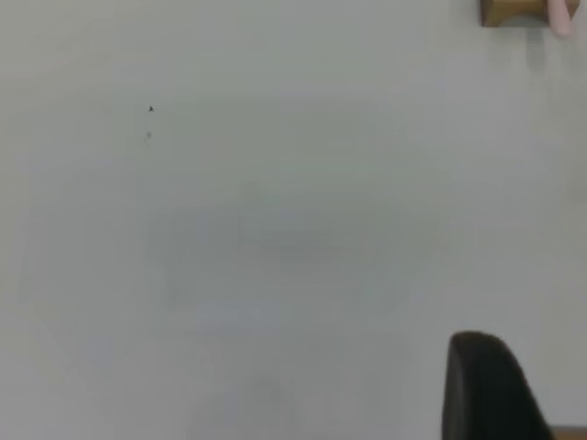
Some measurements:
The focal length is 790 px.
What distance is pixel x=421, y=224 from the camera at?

approximately 52.2 centimetres

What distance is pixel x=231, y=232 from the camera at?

approximately 52.0 centimetres

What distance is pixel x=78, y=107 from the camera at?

approximately 56.4 centimetres

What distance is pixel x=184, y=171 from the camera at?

approximately 54.1 centimetres

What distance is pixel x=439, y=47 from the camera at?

approximately 58.4 centimetres

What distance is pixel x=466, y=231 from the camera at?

approximately 52.0 centimetres

